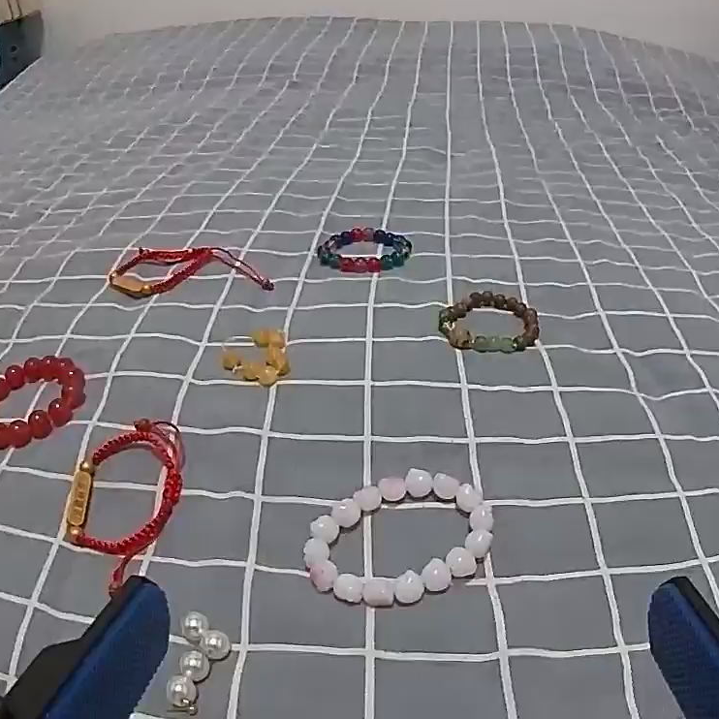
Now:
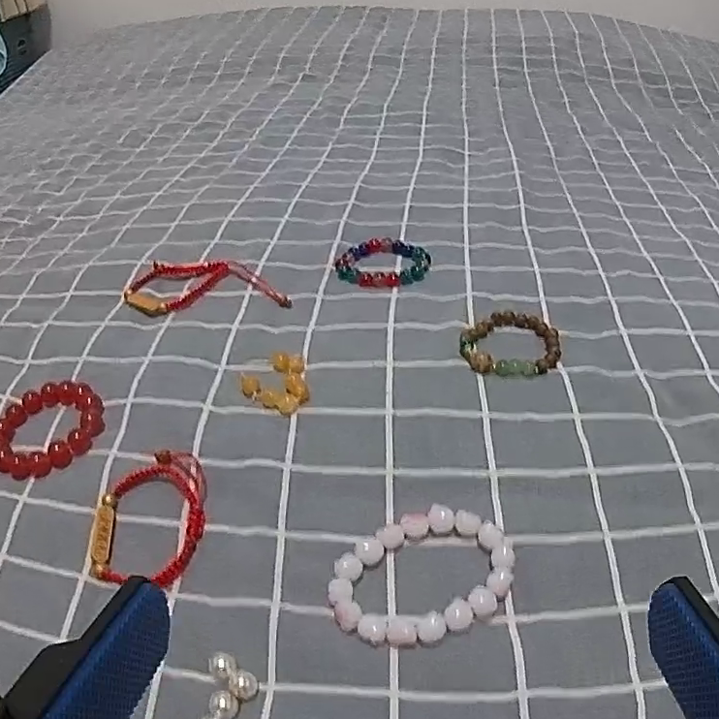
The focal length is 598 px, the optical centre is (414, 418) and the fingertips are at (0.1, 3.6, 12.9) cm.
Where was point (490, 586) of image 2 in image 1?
[469, 548]
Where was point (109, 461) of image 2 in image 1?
[89, 431]
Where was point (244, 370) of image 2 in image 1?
[225, 346]
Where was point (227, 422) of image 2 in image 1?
[206, 393]
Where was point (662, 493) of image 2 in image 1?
[642, 462]
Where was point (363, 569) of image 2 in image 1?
[340, 530]
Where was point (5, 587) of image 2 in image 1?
out of view
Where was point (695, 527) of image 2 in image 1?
[676, 494]
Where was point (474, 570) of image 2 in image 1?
[452, 532]
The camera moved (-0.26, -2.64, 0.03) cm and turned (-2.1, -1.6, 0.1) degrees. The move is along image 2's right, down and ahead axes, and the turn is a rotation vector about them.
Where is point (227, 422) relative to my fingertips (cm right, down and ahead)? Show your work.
Same point in image 1: (206, 393)
Lens distortion: small
With the camera's turn undone = (206, 393) rotated by (2.1, 1.6, -0.1) degrees = (224, 372)
Disparity in y = 372 - 422 = -50 px
Pixels from centre = 372 - 418 = -46 px
Depth = (focal length * move down - pixels from centre * move ahead) / disparity = (598 * (-2.64) - (-46) * 0.03) / (-50) = (-1578.72 - (-1.38)) / (-50) = -1577.34 / (-50) = 31.5 cm
Right of the camera ~ -10.2 cm
Down from the camera ~ 0.2 cm
From the fingertips = (right, down, depth) - fingertips = (-10.2, 0.2, 31.5) - (0.1, 3.6, 12.9) = (-10.3, -3.4, 18.6) cm
Between the fingers? no
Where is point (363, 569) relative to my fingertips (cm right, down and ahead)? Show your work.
Same point in image 1: (340, 530)
Lens distortion: small
With the camera's turn undone = (340, 530) rotated by (2.1, 1.6, -0.1) degrees = (357, 507)
Disparity in y = 507 - 569 = -62 px
Pixels from centre = 507 - 418 = 89 px
Depth = (focal length * move down - pixels from centre * move ahead) / disparity = (598 * (-2.64) - 89 * 0.03) / (-62) = (-1578.72 - 2.67) / (-62) = -1581.39 / (-62) = 25.5 cm
Right of the camera ~ -2.2 cm
Down from the camera ~ 6.6 cm
From the fingertips = (right, down, depth) - fingertips = (-2.2, 6.6, 25.5) - (0.1, 3.6, 12.9) = (-2.3, 3.0, 12.6) cm
Between the fingers? no
